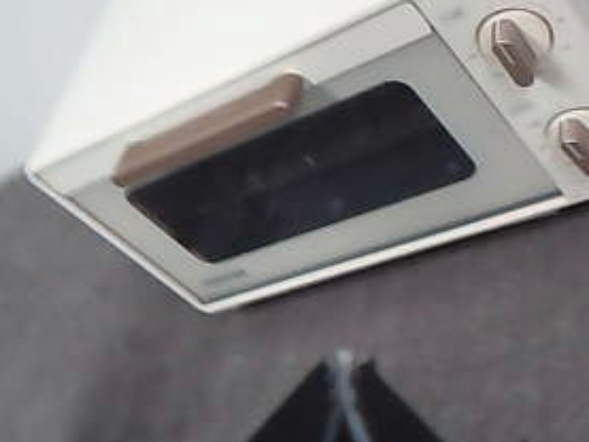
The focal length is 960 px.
Q1. Need depth of the oven @ (366, 83) from the camera. Answer in cm.
A1. 51.1 centimetres

Q2. Depth reading at the point at (579, 126)? Answer in cm.
A2. 49.7 centimetres

Q3. Could you work out the distance between the point at (398, 145) and the oven @ (366, 83)? Answer in cm.
A3. 5.1 centimetres

